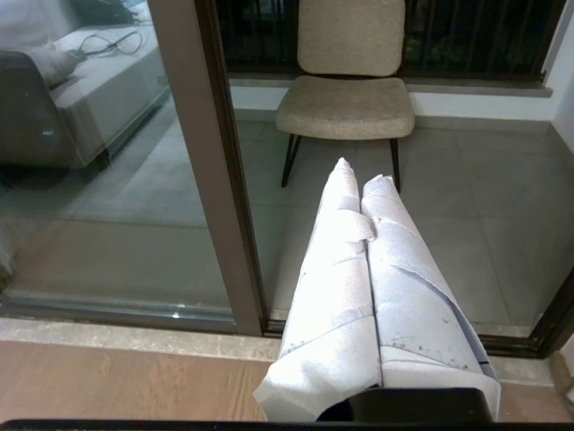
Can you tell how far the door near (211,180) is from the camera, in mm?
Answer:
Its depth is about 920 millimetres.
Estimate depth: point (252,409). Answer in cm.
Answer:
Looks like 116.5 centimetres.
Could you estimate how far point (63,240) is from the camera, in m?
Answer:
It's roughly 1.201 metres from the lens.
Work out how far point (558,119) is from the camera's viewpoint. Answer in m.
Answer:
Roughly 2.154 metres.
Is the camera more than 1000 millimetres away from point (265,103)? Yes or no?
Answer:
yes
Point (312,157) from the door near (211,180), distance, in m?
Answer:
approx 1.283 metres
